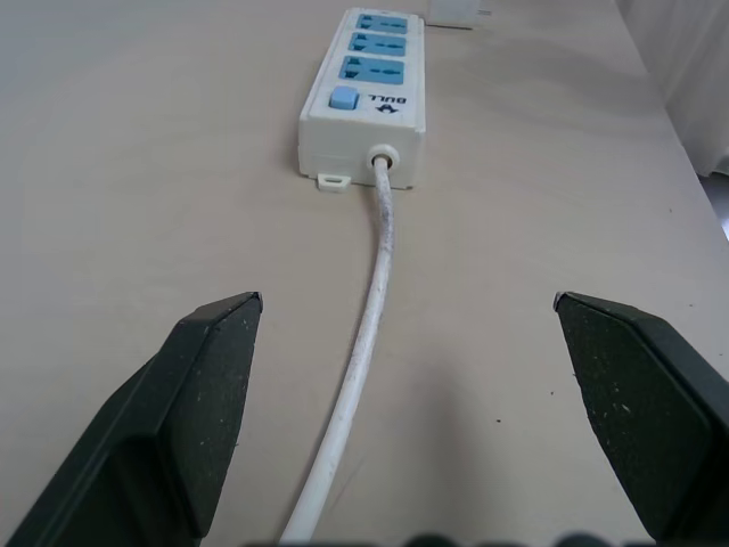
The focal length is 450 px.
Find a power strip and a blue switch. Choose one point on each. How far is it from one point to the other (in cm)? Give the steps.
Power strip: pixel (362, 113), depth ≈ 19.6 cm
Blue switch: pixel (343, 99), depth ≈ 19.7 cm
Offset in the image plane ≈ 1.1 cm
Depth offset = 19.7 − 19.6 = 0.1 cm
Straight-line distance = √(offset in the image plane² + depth offset²) = √(1.1² + 0.1²) = 1.1 cm
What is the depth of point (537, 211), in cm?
21.2
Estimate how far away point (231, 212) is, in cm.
19.5
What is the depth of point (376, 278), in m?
0.162
